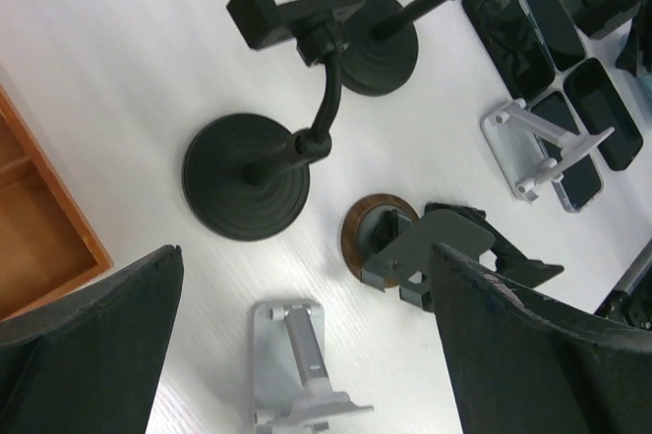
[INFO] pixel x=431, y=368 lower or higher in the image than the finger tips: lower
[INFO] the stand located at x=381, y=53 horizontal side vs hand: right
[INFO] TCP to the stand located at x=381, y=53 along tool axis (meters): 0.298
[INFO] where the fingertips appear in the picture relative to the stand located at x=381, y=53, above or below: below
